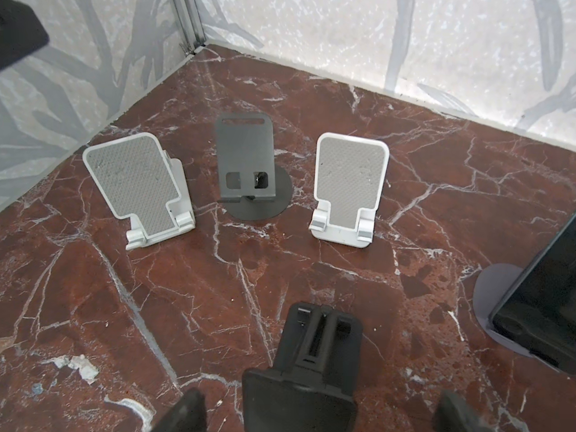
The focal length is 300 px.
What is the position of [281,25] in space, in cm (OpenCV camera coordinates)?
(-0.8, -29.9, 53.3)

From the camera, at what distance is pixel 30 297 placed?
0.329m

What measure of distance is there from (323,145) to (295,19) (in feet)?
1.079

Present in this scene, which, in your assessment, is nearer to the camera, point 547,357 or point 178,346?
point 547,357

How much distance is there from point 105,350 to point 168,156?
21.6 cm

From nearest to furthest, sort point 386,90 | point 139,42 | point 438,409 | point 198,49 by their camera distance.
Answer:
1. point 438,409
2. point 386,90
3. point 139,42
4. point 198,49

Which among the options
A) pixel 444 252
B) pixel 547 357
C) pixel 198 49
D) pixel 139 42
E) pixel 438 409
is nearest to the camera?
pixel 438 409

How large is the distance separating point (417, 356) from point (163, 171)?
29.1 cm

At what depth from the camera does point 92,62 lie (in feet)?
1.675

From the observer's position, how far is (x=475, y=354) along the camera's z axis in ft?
0.826

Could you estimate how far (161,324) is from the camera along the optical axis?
29.9 centimetres

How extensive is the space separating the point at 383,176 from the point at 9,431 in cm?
36.9

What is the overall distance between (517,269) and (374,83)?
347 millimetres

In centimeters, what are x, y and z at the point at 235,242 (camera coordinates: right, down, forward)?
(-5.6, 2.8, 34.2)

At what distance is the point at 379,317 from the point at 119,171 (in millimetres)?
278

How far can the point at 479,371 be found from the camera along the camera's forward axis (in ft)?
0.801

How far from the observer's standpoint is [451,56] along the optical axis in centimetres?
41.9

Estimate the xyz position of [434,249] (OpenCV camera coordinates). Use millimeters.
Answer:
(158, 34, 312)

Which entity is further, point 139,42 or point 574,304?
point 139,42

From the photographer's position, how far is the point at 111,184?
0.312 m

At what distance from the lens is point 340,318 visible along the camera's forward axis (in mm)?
258

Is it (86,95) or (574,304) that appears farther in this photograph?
(86,95)

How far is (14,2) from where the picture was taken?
0.146 metres
